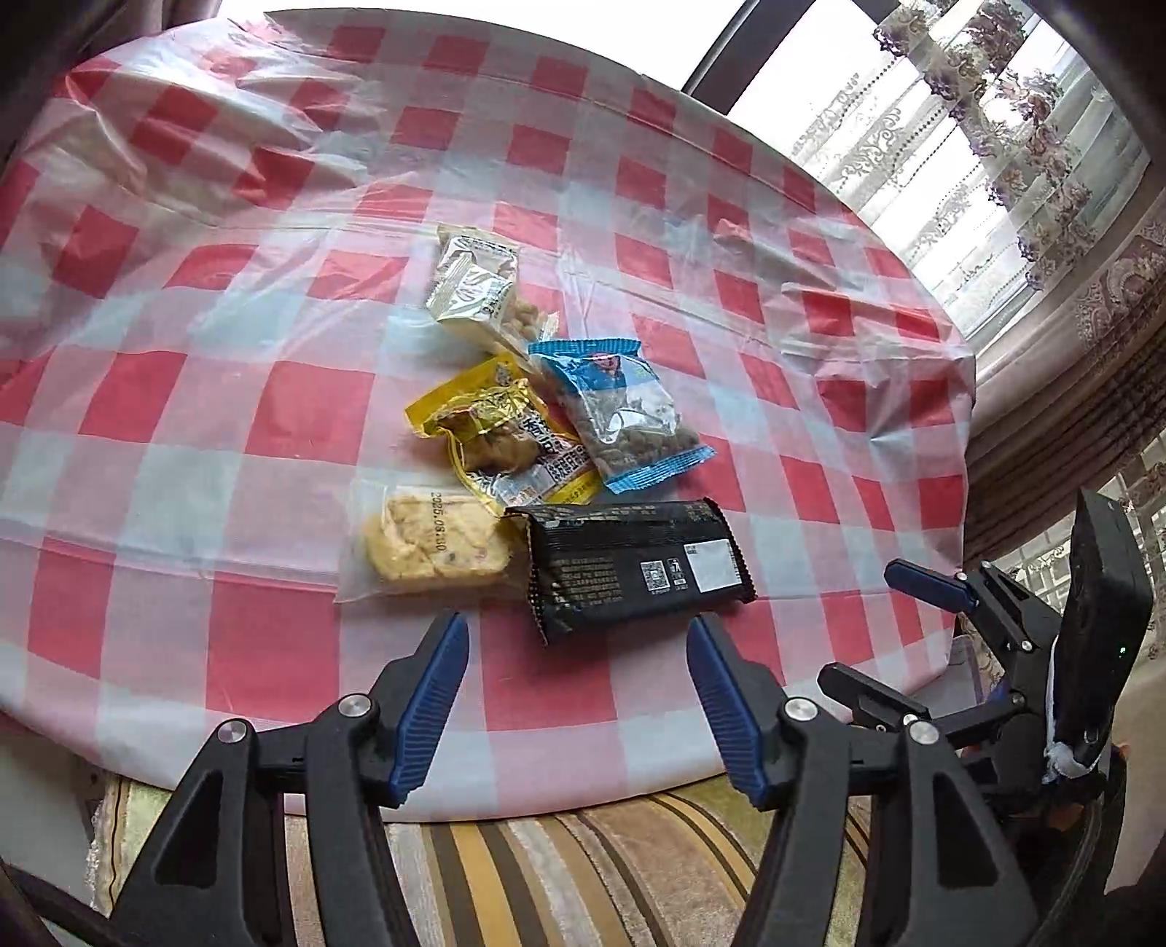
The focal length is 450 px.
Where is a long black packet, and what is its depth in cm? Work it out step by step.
Pixel: (605, 564)
Endpoints: (620, 504), (642, 617)
Span in the image = √((642 - 620)² + (617 - 504)²) = 115 px
True span ≈ 5.1 cm
Distance from the camera = focal length × true span / span in the image = 450 × 5.1 / 115 = 20.0 cm
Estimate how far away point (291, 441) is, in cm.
17.2
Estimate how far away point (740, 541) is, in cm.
25.6
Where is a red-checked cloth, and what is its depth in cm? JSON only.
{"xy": [285, 264], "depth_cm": 21.2}
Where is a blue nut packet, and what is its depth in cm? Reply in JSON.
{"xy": [625, 419], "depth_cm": 23.1}
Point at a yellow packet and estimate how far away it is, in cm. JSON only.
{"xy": [511, 452], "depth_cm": 19.9}
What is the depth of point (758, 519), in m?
0.272
